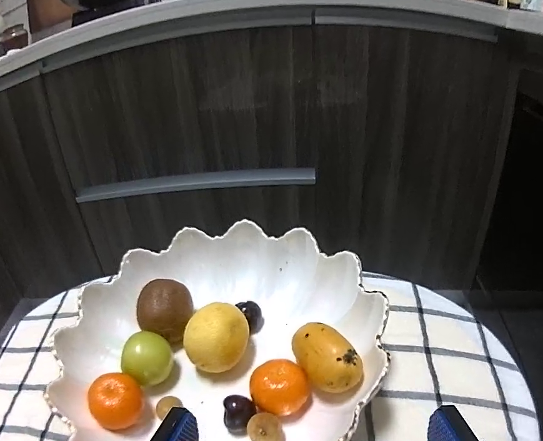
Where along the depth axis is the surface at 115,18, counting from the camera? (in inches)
25.3

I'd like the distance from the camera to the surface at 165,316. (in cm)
32.9

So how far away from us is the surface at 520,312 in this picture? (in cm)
62.7

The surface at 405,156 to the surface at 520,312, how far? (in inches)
15.6

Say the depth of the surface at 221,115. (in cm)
77.0

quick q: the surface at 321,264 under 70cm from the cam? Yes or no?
yes

